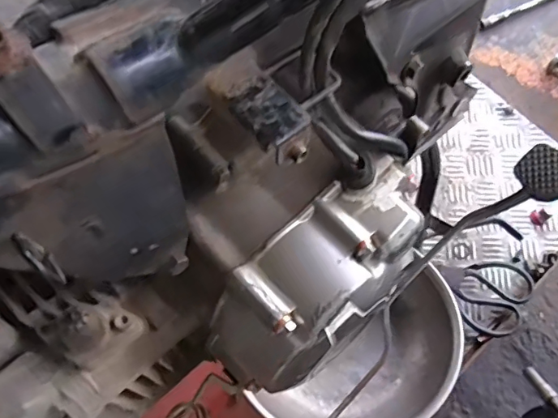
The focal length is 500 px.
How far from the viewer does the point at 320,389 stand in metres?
0.584

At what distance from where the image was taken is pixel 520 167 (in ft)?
1.093

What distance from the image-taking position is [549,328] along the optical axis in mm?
997

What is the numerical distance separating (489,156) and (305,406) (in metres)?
0.441

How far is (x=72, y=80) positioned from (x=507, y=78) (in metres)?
0.707

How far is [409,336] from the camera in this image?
1.984ft

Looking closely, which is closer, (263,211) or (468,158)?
(263,211)

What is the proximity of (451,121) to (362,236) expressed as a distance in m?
0.264

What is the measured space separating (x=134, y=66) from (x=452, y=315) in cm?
45.5

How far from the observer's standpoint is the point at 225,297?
30.3cm

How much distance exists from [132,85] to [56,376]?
0.166 m

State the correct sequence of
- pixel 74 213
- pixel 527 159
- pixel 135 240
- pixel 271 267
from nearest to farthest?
1. pixel 74 213
2. pixel 135 240
3. pixel 271 267
4. pixel 527 159

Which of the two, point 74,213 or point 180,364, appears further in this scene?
point 180,364

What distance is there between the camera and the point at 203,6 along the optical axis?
24.7 centimetres

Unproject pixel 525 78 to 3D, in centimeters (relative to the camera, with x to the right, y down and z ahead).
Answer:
(37.8, -19.5, 76.1)

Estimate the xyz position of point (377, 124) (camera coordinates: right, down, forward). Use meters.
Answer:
(0.071, -0.057, 0.360)

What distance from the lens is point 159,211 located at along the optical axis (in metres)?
0.268

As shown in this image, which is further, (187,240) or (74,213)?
(187,240)

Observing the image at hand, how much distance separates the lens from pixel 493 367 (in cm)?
98.2

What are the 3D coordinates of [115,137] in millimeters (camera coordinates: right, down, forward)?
(-69, -29, 236)

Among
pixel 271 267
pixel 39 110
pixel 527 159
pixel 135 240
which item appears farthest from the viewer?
pixel 527 159

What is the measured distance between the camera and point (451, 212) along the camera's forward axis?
68.8cm

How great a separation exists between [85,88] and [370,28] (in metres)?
0.164
